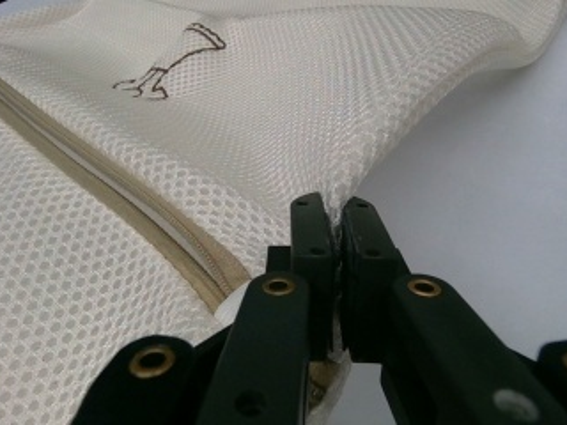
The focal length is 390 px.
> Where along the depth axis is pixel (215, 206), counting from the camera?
13.5 centimeters, roughly.
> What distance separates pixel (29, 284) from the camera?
The depth is 14.8 centimeters.
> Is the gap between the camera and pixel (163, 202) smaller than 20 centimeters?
yes
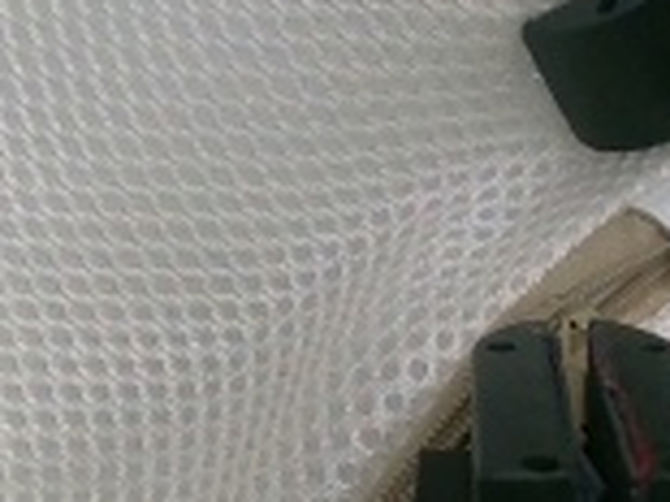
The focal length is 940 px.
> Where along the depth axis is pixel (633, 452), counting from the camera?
7.5 centimeters, roughly.
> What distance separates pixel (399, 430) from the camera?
The depth is 11.9 centimeters.
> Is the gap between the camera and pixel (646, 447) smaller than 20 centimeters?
yes
